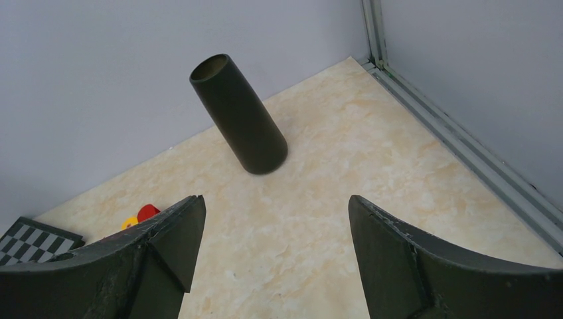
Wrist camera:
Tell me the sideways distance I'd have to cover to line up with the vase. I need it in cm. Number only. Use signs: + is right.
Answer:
-7.5
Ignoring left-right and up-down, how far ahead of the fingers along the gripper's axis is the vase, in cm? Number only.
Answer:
27.1
